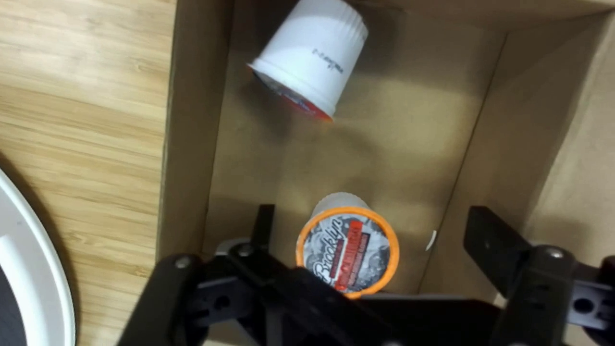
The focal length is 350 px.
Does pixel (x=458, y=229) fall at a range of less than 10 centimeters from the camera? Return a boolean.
false

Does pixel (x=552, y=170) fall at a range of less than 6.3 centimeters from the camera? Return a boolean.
false

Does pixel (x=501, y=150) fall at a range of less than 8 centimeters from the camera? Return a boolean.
false

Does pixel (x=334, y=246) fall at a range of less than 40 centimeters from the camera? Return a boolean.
true

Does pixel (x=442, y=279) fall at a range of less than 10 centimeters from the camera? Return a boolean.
false

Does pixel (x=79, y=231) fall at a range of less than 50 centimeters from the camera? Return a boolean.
true

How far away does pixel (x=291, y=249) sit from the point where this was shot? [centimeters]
22.5

